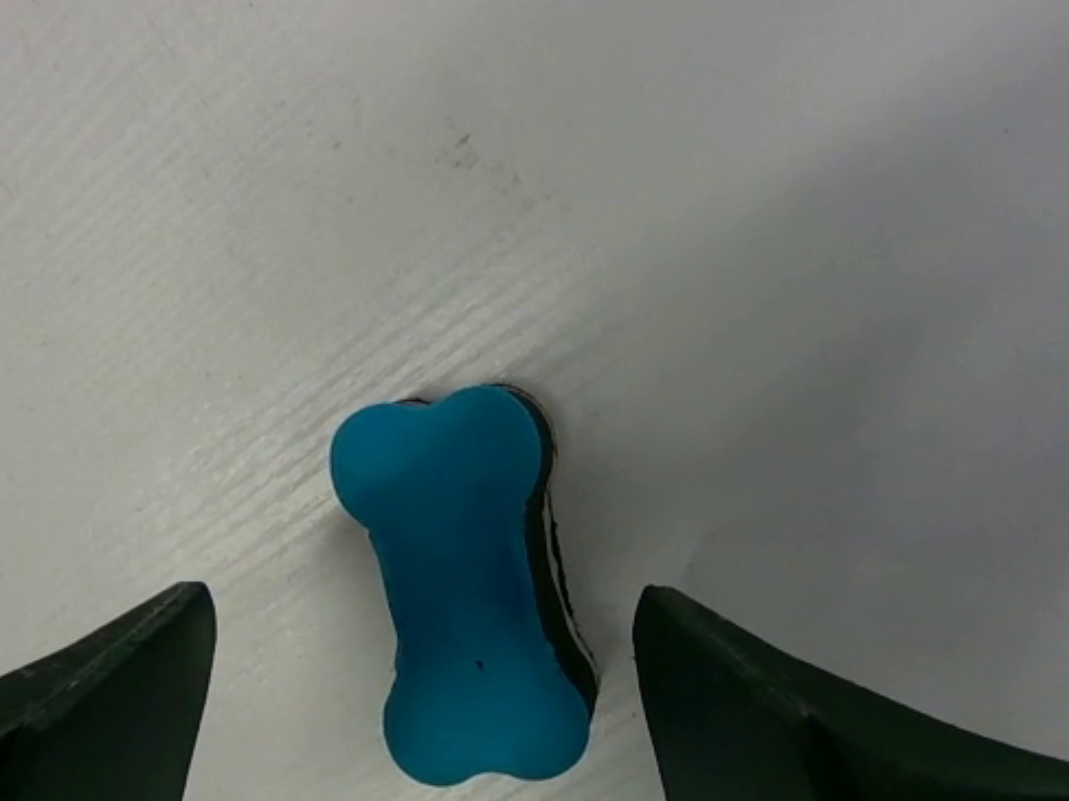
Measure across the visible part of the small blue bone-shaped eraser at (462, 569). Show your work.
Physical size ≈ 6.5 cm
Opposite edges: (430, 403), (503, 773)
Size in the image = √((503 − 430)² + (773 − 403)²) = 377 px
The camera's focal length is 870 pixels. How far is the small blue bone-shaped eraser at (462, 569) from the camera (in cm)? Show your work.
Distance from the camera = focal length × physical size / size in the image = 870 × 6.5 / 377 = 15.0 cm
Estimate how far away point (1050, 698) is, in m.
0.150
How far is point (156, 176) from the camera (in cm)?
17.3
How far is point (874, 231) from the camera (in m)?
0.145
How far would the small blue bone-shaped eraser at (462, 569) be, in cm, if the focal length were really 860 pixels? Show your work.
Distance from the camera = focal length × physical size / size in the image = 860 × 6.5 / 377 = 14.8 cm
